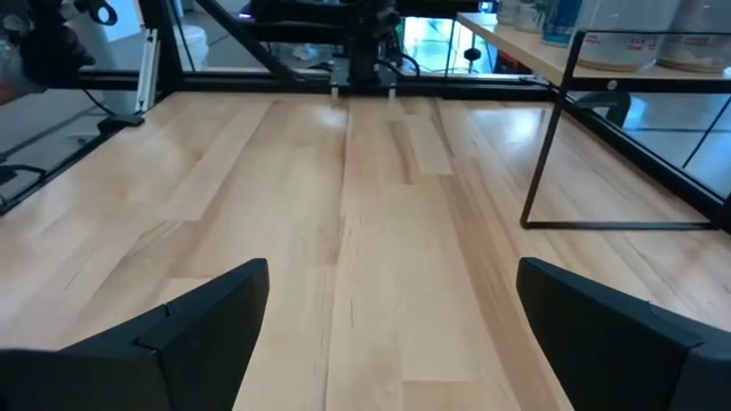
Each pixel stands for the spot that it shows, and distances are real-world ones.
[request] Find the distance between point (416, 72) and point (578, 45).
[reply] 49.8 centimeters
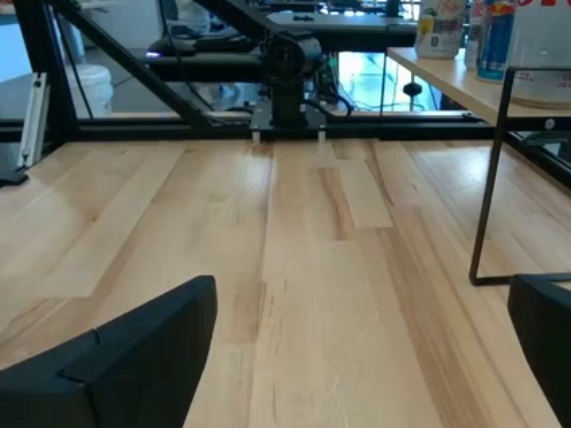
[request] Find the distance between point (235, 46) and point (96, 199).
[reply] 77.4 centimeters
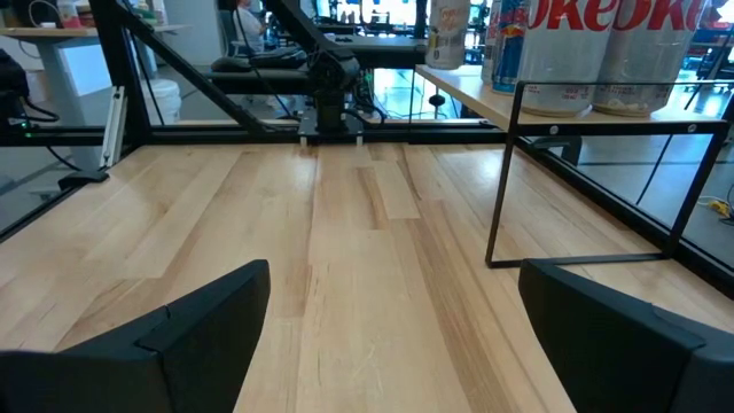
[request] Find the distance between point (702, 273) and point (115, 55).
[reply] 88.5 centimeters
